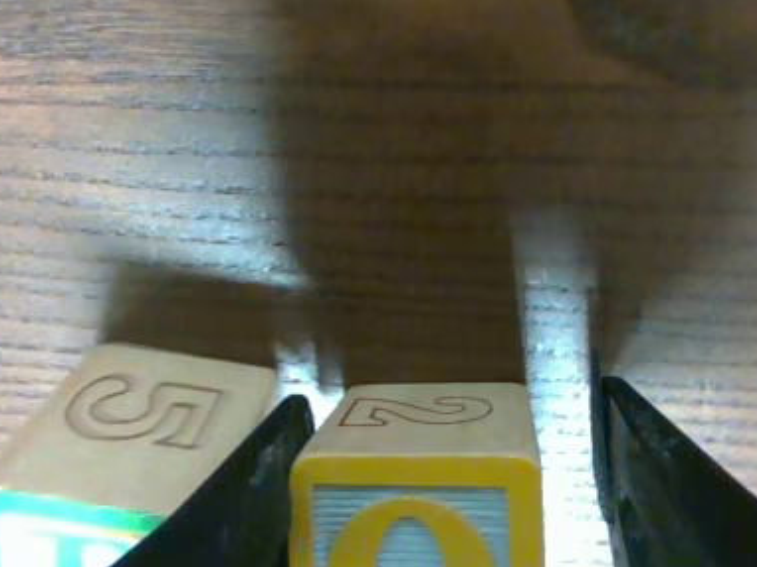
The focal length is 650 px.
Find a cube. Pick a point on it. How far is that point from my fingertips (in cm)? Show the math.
Where the fingertips would meet: at (438, 445), depth ≈ 9.5 cm
Cube: at (417, 478), depth ≈ 7.6 cm
Ahead = object depth - fingertip depth = 7.6 - 9.5 = -1.9 cm
Right of the fingertips ≈ -0.2 cm
Down from the fingertips ≈ -0.3 cm
Distance = √(ahead² + right² + down²) = √((-1.9)² + (-0.2)² + (-0.3)²) = 1.9 cm
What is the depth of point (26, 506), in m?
0.078
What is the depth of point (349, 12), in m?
0.083
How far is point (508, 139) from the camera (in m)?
0.088
